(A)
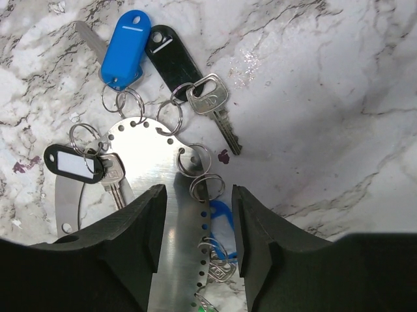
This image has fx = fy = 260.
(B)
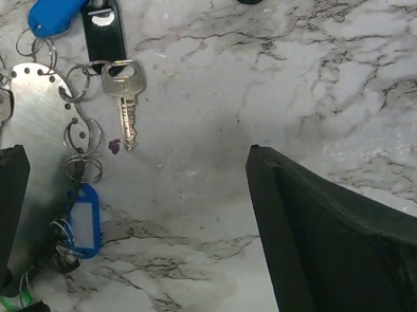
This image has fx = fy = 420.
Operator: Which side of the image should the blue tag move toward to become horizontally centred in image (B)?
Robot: right
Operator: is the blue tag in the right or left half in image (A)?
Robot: left
